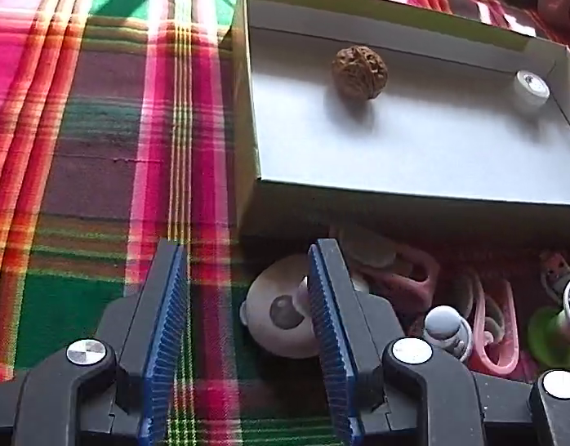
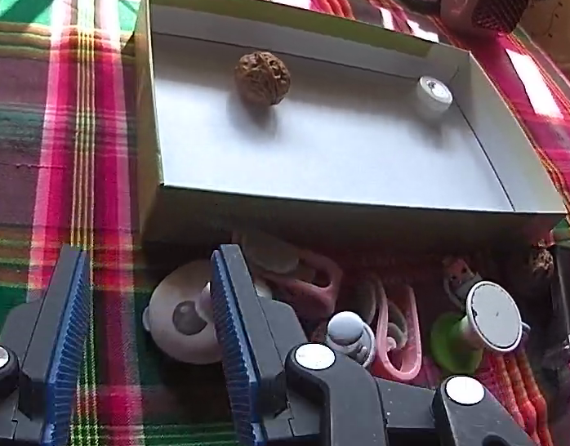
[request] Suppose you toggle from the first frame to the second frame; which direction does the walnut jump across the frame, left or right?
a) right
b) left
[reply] b
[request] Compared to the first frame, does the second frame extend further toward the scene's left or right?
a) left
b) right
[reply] b
